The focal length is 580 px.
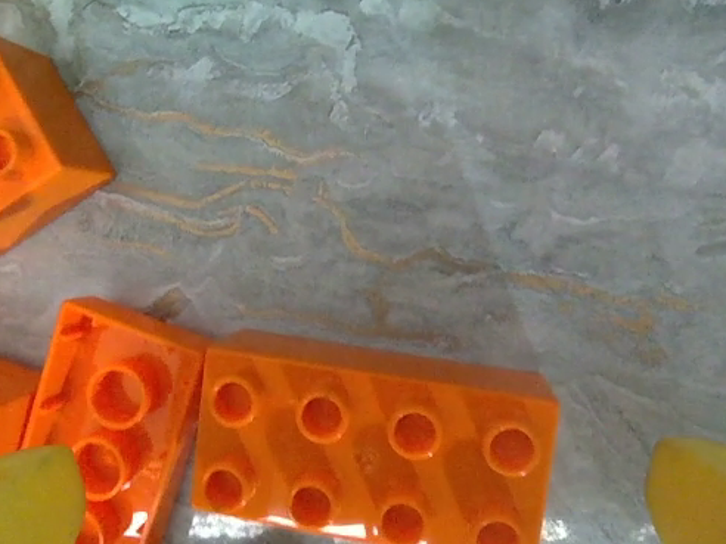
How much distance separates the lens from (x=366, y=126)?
0.117 m

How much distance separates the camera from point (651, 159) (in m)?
0.111

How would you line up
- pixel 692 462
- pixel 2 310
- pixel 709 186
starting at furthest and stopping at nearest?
1. pixel 2 310
2. pixel 709 186
3. pixel 692 462

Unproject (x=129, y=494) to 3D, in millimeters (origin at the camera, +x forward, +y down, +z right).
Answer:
(120, 46, -48)

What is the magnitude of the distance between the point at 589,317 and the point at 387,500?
0.172 feet

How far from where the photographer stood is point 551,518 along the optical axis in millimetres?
119

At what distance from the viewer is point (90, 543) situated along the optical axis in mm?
120

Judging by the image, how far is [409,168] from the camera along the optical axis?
117 mm

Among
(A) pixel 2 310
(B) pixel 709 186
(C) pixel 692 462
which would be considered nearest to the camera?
(C) pixel 692 462

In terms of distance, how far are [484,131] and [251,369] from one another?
6.4cm

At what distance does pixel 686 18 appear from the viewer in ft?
0.353

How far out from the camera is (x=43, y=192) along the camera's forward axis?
0.112 m

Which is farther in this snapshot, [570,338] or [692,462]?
[570,338]

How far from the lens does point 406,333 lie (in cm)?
12.0

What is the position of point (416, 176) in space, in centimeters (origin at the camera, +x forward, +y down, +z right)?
(11.7, -2.0, 1.1)

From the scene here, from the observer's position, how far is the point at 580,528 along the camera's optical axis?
118 millimetres

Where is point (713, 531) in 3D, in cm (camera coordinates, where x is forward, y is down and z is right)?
(8.0, 3.6, 4.8)

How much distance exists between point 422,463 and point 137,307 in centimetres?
7.0

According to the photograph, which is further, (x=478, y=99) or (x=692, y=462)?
(x=478, y=99)

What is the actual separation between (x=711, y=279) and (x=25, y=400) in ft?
0.453

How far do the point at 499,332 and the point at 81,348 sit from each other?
85 millimetres

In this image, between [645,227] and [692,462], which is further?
[645,227]

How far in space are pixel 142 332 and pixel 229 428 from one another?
0.026m
